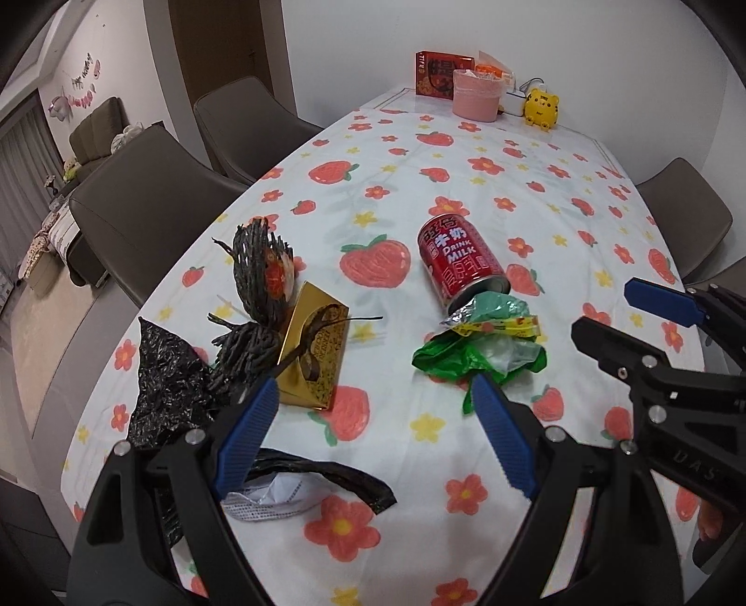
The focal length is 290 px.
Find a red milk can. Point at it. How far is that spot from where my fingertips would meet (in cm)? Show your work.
Where the fingertips would meet: pixel (374, 377), depth ~ 13.1 cm
Red milk can: pixel (458, 259), depth ~ 23.2 cm
Ahead = object depth - fingertip depth = 23.2 - 13.1 = 10.1 cm
Right of the fingertips ~ 7.1 cm
Down from the fingertips ~ -7.1 cm
Distance = sqrt(ahead**2 + right**2 + down**2) = sqrt(10.1**2 + 7.1**2 + (-7.1)**2) = 14.2 cm
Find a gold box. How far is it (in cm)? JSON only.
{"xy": [318, 350], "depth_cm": 22.3}
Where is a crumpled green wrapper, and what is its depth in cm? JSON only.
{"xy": [480, 349], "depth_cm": 19.9}
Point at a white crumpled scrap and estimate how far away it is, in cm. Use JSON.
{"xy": [275, 498], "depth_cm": 14.8}
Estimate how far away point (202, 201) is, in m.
0.698
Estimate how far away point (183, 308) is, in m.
0.286
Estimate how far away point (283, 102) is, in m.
2.203
